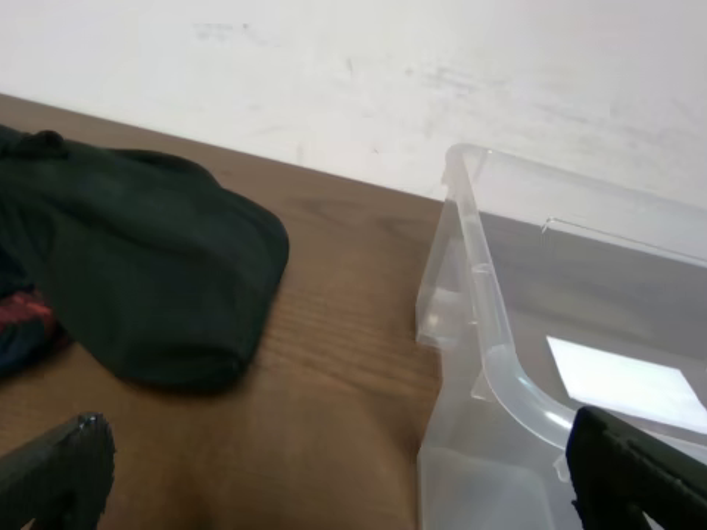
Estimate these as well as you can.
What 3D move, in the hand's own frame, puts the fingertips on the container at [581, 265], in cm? The hand-frame displacement from the fingertips to the container at [581, 265] is 20.8 cm right, 10.2 cm down and 28.6 cm forward.
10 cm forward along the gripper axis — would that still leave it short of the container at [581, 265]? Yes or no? Yes
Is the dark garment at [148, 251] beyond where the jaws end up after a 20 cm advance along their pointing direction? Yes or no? No
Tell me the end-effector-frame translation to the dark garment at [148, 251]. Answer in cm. Go 10.1 cm left, 3.7 cm down and 17.2 cm forward.
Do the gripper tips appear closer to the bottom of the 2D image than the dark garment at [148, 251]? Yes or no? Yes.
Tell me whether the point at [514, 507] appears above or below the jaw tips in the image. In the image, the point at [514, 507] is below the jaw tips.
